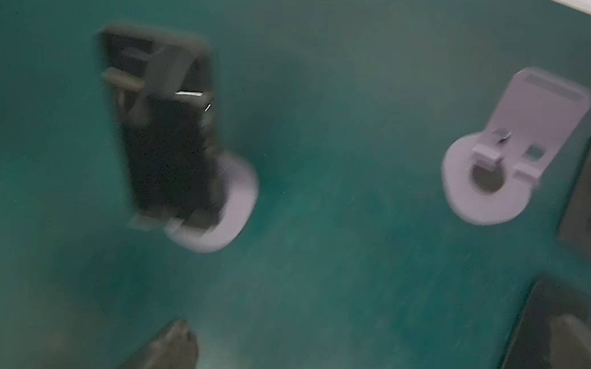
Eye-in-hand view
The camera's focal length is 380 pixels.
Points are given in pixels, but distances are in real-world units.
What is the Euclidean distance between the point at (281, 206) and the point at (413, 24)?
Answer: Just about 0.237 meters.
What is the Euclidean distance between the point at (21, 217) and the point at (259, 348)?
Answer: Just about 0.257 meters.
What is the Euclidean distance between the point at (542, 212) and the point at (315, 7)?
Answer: Just about 0.316 meters.
